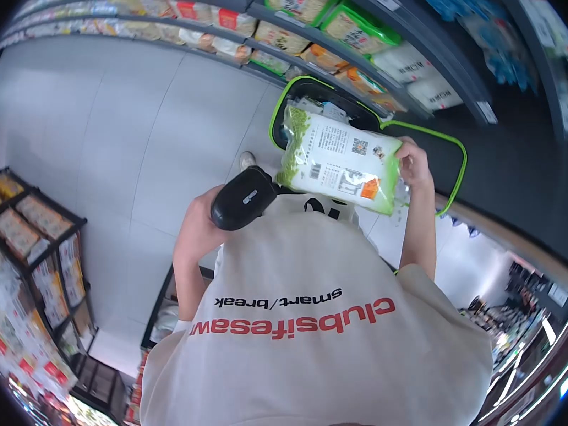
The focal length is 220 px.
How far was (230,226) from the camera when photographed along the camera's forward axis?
294mm

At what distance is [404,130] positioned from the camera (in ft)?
3.242

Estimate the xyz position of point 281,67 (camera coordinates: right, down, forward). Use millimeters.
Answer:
(-17, -800, 999)

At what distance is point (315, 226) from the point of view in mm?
369

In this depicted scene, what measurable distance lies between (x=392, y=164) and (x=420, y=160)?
5.6 cm

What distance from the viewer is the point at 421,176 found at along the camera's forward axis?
336mm

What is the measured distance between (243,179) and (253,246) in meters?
0.114

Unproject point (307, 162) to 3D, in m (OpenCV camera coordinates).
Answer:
(0.037, -0.080, 0.335)

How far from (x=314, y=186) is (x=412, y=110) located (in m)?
0.747

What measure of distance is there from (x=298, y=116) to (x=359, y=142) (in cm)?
10.9

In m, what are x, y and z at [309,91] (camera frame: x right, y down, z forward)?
(0.130, -0.634, 1.001)

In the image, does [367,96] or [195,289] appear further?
[367,96]

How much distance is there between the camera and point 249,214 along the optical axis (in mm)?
301

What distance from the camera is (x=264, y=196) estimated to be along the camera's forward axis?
1.024ft

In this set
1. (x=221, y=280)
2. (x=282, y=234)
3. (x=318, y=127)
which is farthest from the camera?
(x=282, y=234)

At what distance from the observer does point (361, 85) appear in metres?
0.758

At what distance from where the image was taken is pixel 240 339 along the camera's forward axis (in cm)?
20.6

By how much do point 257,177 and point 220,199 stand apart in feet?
0.200

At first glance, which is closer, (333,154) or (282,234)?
(333,154)

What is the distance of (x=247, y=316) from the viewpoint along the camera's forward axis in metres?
0.233

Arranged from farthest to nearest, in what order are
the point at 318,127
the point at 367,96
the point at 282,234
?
the point at 367,96 > the point at 282,234 > the point at 318,127

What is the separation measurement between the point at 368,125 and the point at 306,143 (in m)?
0.906
